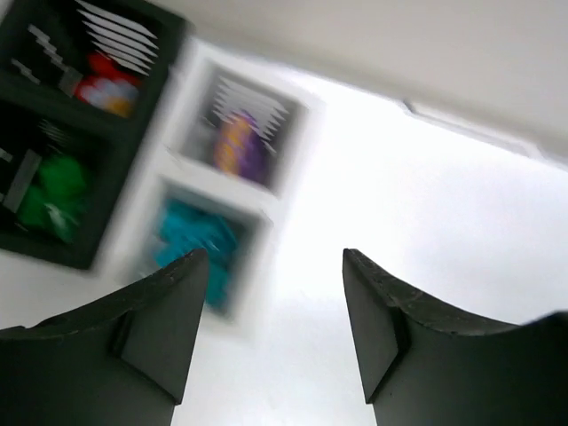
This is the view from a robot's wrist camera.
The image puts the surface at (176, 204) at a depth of 27.5 cm.
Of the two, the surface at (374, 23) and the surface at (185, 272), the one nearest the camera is the surface at (185, 272).
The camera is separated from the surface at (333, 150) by 40.8 cm.
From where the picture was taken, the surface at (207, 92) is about 24.9 cm away.
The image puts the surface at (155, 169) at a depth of 22.6 cm.
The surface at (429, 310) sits 8.0 cm from the camera.
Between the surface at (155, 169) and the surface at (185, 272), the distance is 12.9 cm.
